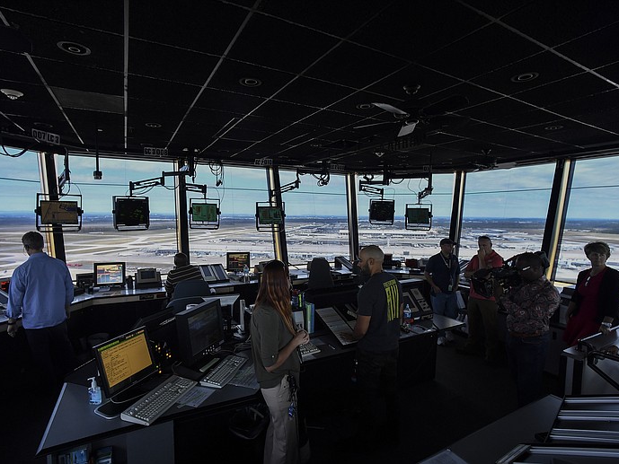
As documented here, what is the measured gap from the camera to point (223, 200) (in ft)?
23.6

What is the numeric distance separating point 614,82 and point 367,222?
5844mm

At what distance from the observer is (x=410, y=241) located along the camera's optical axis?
9.16 meters

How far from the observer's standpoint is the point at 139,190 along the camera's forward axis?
5.91 meters

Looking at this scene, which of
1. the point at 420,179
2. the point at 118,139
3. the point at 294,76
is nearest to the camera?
the point at 294,76

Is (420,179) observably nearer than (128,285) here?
No

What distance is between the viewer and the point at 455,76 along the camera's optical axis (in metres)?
3.03

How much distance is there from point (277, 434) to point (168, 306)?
1.74 m

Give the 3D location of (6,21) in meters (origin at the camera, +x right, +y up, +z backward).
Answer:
(-1.92, 1.34, -2.04)

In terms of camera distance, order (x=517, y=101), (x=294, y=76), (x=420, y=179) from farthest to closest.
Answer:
(x=420, y=179) → (x=517, y=101) → (x=294, y=76)

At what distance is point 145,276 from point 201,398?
167 inches

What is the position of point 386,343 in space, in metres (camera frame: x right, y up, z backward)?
(0.63, -0.91, -2.79)

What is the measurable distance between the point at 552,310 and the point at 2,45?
14.0 feet

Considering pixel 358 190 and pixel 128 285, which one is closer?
pixel 128 285

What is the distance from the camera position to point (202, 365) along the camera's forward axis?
2593 millimetres

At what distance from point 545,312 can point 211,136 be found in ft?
15.6

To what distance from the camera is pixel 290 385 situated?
2.22 m

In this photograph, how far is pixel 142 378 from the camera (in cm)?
220

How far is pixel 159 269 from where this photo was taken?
6.02 meters

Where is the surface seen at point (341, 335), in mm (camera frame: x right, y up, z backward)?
(304, -986, -3226)

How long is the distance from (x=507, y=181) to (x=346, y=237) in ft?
12.7

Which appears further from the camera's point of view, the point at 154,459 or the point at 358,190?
the point at 358,190

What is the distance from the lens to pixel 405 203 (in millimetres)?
7933
